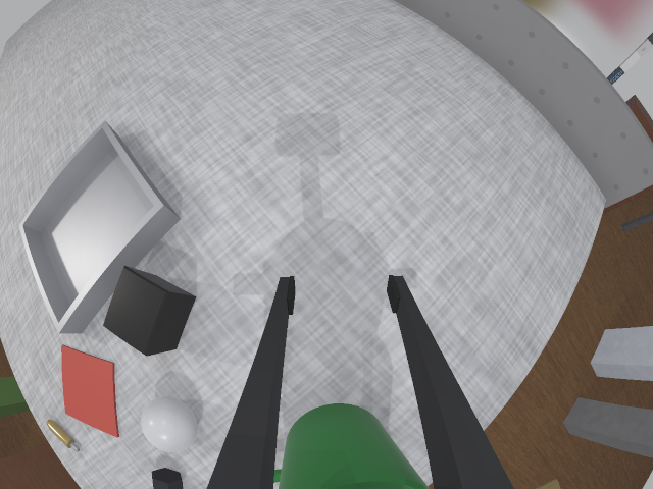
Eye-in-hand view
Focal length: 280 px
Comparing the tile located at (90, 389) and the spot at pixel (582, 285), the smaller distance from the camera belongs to the tile located at (90, 389).
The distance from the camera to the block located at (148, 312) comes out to 14.5 centimetres.
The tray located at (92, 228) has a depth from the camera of 19.8 centimetres.
